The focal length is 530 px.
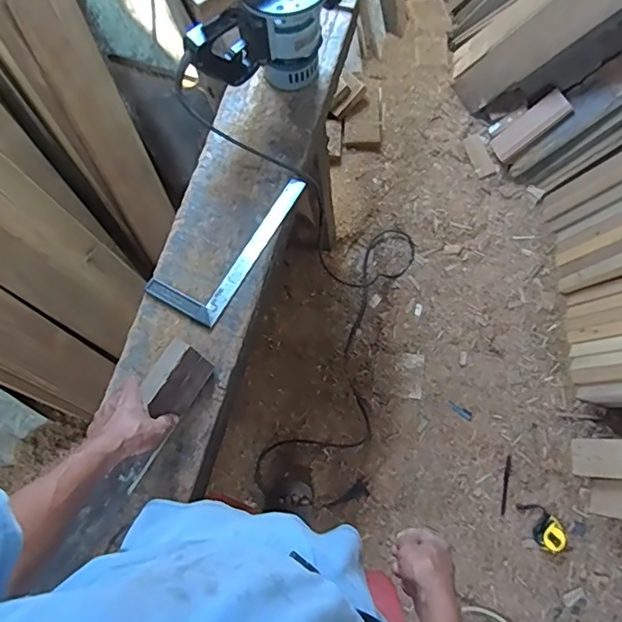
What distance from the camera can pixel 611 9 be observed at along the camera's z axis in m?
1.273

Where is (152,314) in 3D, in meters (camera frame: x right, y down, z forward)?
(-0.254, 0.005, 0.858)

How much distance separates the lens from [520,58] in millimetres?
1462

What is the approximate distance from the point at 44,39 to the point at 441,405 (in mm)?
1206

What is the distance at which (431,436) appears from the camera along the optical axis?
140.6 centimetres

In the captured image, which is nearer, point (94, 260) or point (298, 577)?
point (298, 577)

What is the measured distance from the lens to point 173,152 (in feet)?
4.451

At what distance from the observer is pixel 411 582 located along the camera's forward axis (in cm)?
63.3

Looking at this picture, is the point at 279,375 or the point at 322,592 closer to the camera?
the point at 322,592

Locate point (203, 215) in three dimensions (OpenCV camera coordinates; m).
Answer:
(-0.185, -0.165, 0.924)

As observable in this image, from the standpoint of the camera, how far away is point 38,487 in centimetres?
54.7

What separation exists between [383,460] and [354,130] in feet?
3.154

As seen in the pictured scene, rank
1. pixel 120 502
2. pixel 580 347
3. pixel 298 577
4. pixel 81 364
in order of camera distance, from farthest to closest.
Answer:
pixel 580 347, pixel 81 364, pixel 120 502, pixel 298 577

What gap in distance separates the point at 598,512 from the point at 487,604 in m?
0.363

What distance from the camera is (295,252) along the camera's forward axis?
152.4 cm

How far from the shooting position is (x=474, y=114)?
1638 mm

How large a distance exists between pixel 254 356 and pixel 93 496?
755 mm

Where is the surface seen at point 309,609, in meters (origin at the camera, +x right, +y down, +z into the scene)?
(-0.001, 0.218, 0.390)

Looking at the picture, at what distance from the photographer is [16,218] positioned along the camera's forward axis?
37.96 inches

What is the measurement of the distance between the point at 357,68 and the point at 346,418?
3.397 feet

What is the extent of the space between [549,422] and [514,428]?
0.093 m

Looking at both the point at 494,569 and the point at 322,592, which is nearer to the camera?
the point at 322,592

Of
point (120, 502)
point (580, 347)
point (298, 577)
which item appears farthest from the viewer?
point (580, 347)
